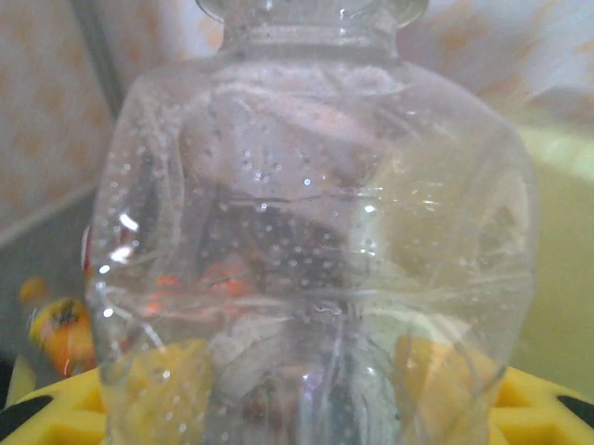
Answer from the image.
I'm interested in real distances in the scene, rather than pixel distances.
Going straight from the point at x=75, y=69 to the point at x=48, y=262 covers 15.0 in.
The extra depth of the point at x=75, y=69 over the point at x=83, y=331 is 10.5 in.
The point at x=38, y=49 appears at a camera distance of 24.9 in.
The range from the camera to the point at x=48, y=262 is 22.7 in.
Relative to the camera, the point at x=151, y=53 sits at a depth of 25.9 in.
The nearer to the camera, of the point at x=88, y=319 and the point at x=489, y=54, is the point at x=489, y=54.
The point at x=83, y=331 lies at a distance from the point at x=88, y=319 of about 1.0 in.
